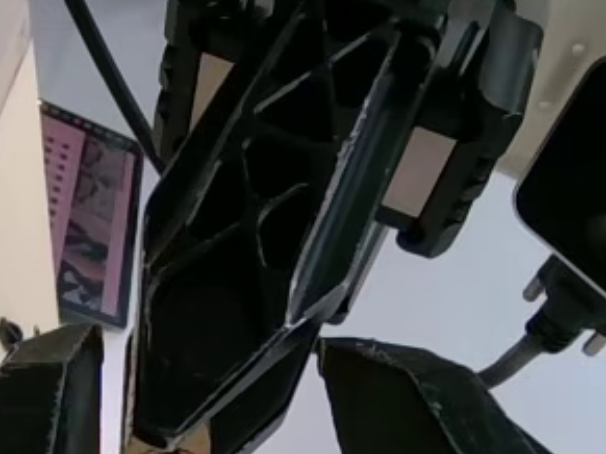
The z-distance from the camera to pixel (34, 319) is 64 cm.
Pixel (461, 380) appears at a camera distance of 9 cm.
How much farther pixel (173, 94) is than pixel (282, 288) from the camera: 5 cm.
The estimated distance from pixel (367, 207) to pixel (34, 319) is 58 cm.
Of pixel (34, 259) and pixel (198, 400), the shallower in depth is pixel (198, 400).
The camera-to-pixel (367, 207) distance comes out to 11 cm.
